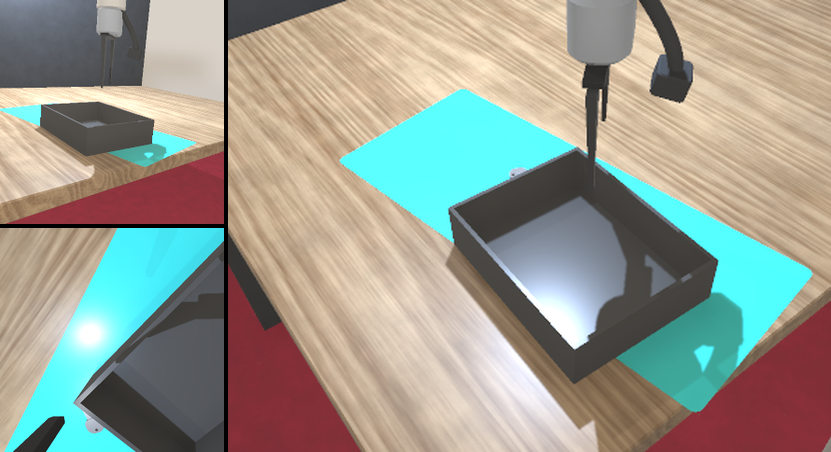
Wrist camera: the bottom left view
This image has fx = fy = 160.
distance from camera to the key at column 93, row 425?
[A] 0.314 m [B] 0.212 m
[B] 0.212 m
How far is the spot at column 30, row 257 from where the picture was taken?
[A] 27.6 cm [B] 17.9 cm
[B] 17.9 cm
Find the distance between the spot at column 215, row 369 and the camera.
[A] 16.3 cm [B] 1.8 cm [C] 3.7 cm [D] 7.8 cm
[A] 16.3 cm
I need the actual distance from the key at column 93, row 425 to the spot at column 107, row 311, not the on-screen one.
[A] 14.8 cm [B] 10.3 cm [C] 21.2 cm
[A] 14.8 cm
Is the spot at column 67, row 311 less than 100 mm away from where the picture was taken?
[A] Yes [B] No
[B] No
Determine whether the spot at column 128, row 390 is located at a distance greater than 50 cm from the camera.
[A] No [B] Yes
[A] No
